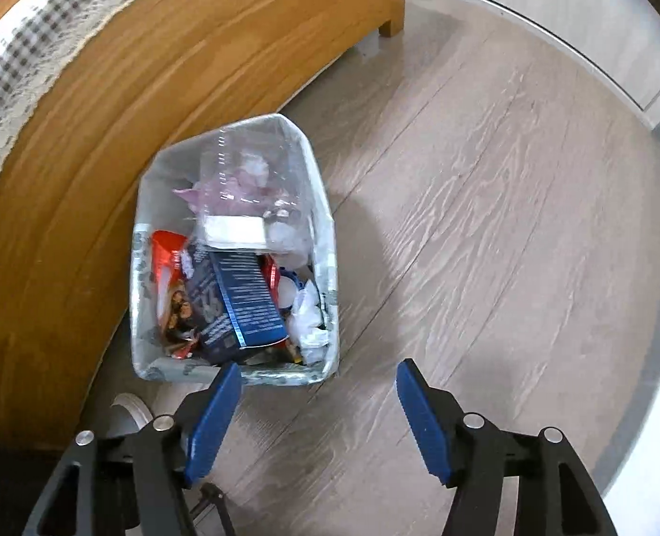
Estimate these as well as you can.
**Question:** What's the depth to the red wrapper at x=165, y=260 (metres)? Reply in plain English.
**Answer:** Measured from the camera, the red wrapper at x=165, y=260 is 0.312 m away.

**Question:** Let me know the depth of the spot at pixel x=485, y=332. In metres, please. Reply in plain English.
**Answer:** From the lens, the spot at pixel x=485, y=332 is about 0.400 m away.

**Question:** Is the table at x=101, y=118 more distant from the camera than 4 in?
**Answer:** yes

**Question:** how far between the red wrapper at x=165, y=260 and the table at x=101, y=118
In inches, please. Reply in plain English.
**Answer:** Straight-line distance, the red wrapper at x=165, y=260 to the table at x=101, y=118: 7.4 in.

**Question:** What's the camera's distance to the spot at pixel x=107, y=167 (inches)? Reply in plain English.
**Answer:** The spot at pixel x=107, y=167 lies at roughly 9.6 in from the camera.

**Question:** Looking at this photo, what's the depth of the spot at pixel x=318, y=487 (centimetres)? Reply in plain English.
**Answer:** The spot at pixel x=318, y=487 has a depth from the camera of 37.4 cm.

